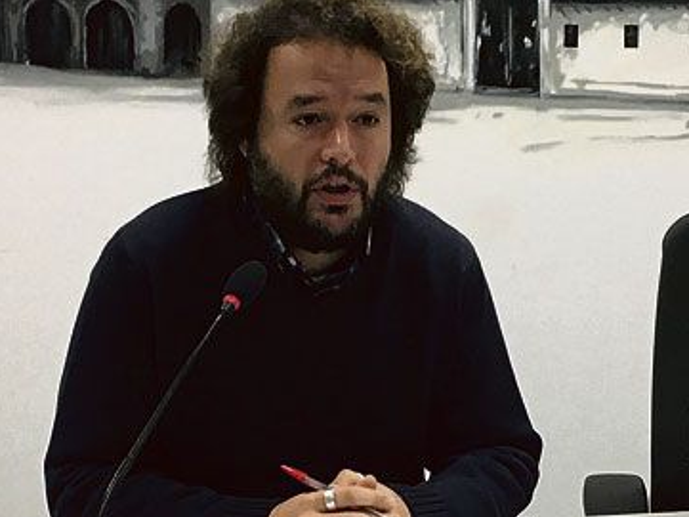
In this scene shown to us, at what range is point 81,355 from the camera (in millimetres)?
1829

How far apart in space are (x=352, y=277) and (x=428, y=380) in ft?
0.50

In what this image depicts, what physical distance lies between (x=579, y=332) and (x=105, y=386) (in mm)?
1773

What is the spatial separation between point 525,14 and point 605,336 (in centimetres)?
69

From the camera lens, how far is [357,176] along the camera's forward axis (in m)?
1.88

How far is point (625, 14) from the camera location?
133 inches

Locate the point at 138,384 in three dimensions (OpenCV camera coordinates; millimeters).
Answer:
(-227, 141, 1837)

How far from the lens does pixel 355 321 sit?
189 cm

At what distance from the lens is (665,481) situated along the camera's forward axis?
2.40m

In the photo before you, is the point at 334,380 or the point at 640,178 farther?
the point at 640,178

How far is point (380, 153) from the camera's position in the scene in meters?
1.95

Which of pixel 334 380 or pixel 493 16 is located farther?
pixel 493 16

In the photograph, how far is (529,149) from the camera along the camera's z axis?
3.38 metres

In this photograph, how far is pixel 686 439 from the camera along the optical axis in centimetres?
239

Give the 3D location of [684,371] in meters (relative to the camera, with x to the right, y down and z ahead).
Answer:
(0.51, 0.17, 2.39)

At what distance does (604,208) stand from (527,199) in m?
0.16

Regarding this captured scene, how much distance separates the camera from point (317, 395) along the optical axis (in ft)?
6.15

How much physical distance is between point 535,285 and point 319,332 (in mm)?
1572

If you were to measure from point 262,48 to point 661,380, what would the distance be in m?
0.83

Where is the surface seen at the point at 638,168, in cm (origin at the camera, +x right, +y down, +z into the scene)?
(62, -19, 339)
